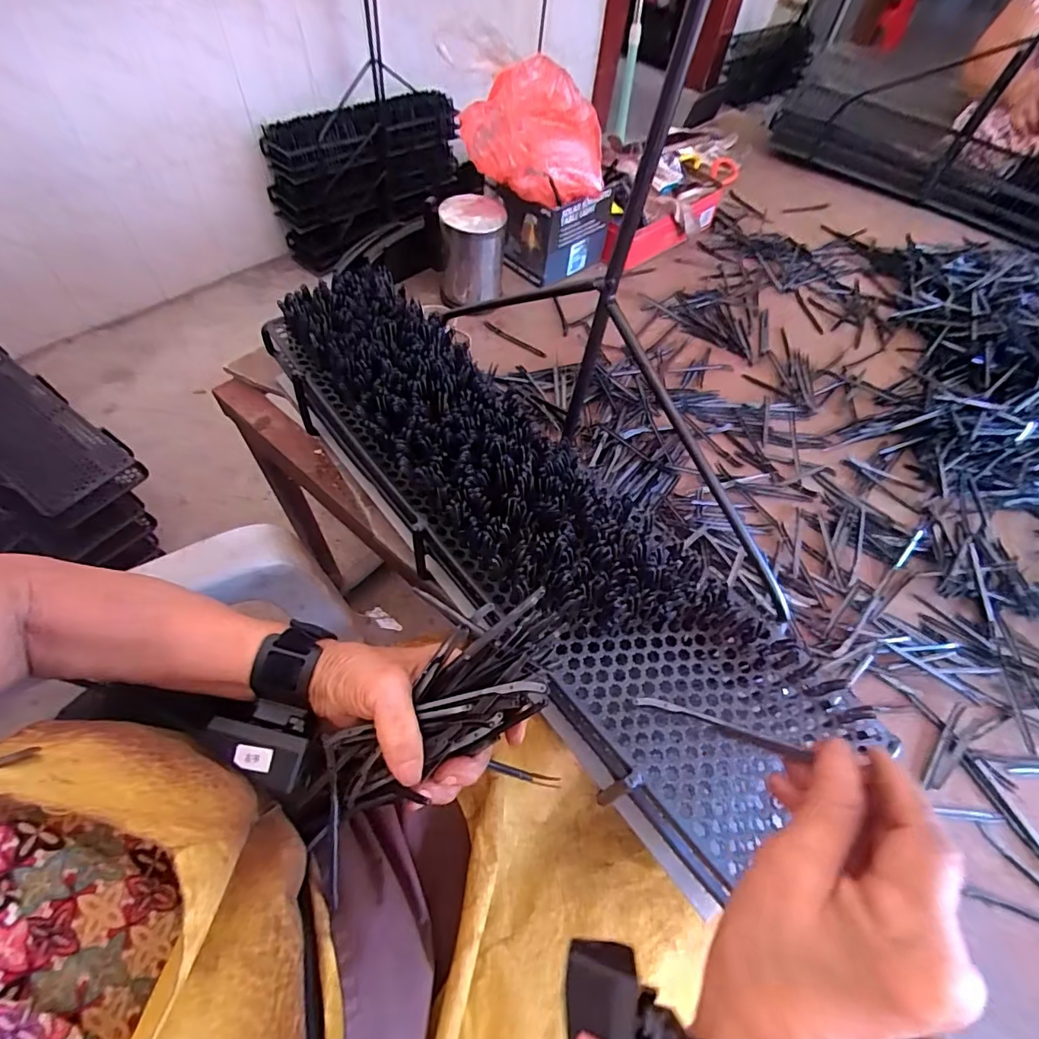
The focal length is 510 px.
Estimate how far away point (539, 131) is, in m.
0.571
